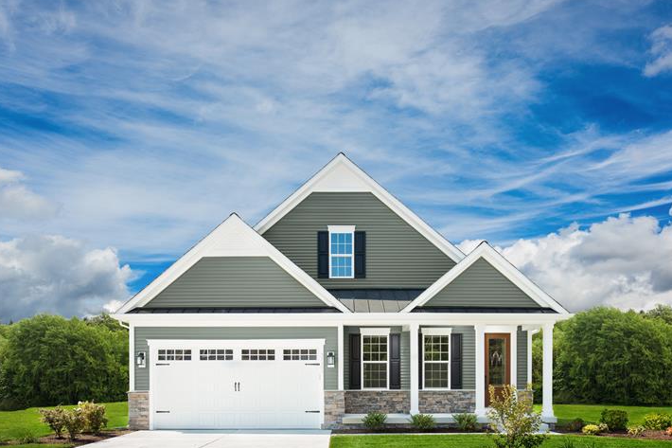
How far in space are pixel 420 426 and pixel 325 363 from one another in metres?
3.20

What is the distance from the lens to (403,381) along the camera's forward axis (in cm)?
2207

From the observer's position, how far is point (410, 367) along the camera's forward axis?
21221 mm

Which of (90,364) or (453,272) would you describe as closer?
(453,272)

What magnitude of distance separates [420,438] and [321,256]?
793cm

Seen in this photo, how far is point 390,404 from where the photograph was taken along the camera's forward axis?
864 inches

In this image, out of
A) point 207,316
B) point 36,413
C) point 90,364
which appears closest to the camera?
point 207,316

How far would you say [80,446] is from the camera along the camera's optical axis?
669 inches

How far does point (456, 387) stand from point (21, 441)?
1221 centimetres

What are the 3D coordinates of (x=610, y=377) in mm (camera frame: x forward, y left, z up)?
(33848, -12960, -7254)

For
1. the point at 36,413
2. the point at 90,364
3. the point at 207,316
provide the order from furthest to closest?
the point at 90,364, the point at 36,413, the point at 207,316

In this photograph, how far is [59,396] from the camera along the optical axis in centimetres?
3666

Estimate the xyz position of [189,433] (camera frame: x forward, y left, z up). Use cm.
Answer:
(1964, 400, -573)

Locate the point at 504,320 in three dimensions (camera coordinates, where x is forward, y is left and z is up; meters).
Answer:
(20.83, -4.88, -2.81)

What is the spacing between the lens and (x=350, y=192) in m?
24.3

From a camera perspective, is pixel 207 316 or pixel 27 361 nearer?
pixel 207 316

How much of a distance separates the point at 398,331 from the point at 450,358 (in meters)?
1.78

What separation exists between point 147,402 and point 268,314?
435 cm

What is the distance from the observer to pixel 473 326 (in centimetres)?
2191

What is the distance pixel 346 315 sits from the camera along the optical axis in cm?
2042

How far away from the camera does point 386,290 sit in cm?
2369

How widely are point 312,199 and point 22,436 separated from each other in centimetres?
1120
